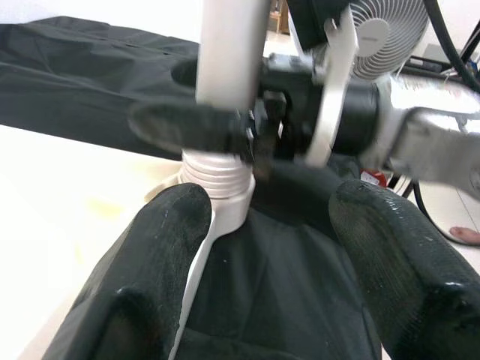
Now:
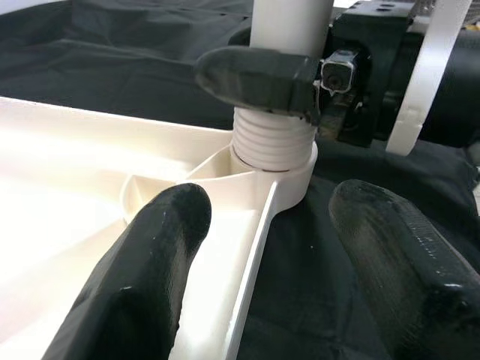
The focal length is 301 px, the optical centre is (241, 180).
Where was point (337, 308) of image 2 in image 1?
[240, 312]
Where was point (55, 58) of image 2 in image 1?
out of view
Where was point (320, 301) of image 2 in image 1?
[227, 306]
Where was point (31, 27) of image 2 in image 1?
out of view
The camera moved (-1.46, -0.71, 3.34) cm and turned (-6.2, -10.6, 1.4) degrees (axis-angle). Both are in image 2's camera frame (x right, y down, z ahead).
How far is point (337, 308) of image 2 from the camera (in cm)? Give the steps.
In image 1: (240, 312)
Lens distortion: small
Corrected for the turn = (240, 312) rotated by (6.2, 10.6, -1.4) degrees = (298, 276)
Shift in x = 298 - 337 = -39 px
Pixels from centre = 298 - 241 = 57 px
Depth = (focal length * move right - pixels from centre * move ahead) / shift = (301 * (-1.46) - 57 * 3.34) / (-39) = (-439.46 - 190.38) / (-39) = -629.84 / (-39) = 16.1 cm
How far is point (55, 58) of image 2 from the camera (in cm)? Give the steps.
In image 1: out of view, so can't triangulate
Estimated depth ≈ 40.7 cm
